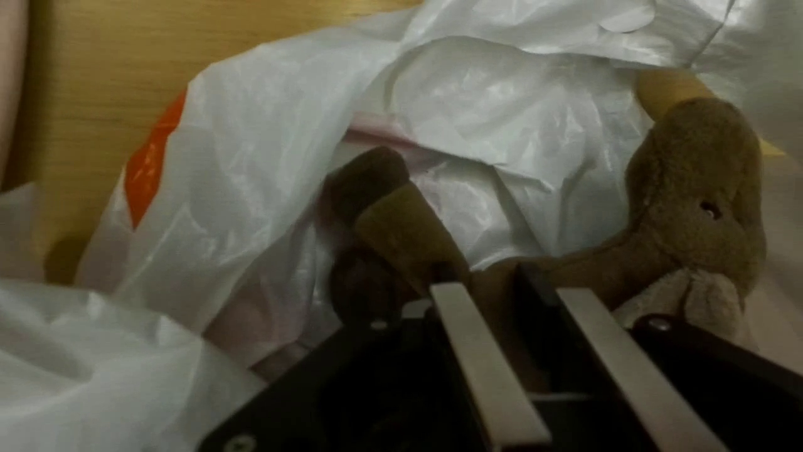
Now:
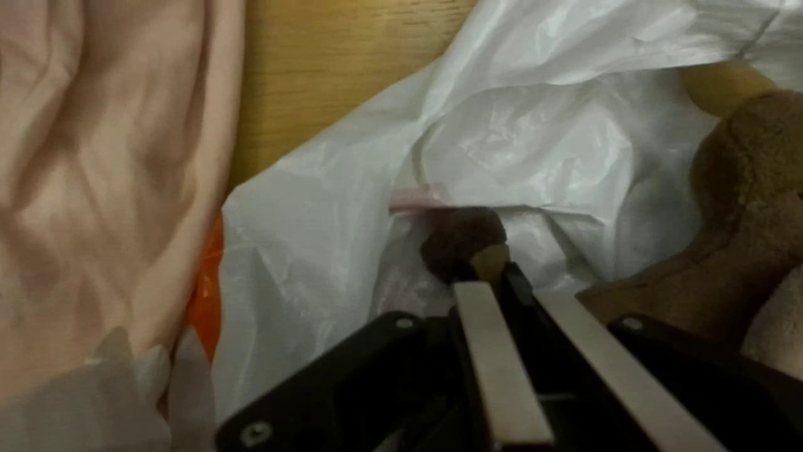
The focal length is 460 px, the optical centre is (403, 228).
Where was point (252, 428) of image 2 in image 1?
on the gripper
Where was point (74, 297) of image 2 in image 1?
out of view
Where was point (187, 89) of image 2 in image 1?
out of view
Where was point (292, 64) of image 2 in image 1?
[85, 108]
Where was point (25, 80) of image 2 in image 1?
out of view
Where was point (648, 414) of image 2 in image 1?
on the gripper
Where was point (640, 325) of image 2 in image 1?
on the gripper
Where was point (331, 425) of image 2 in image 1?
on the gripper
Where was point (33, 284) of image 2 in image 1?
out of view
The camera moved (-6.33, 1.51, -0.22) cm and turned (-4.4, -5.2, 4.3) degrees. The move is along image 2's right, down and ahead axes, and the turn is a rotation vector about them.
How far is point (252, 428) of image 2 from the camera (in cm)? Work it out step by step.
Same point in image 1: it moves with the camera, so can't triangulate
Depth by eye ≈ 8.2 cm
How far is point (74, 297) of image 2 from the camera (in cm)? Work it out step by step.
Same point in image 1: out of view, so can't triangulate
Depth by eye ≈ 16.1 cm
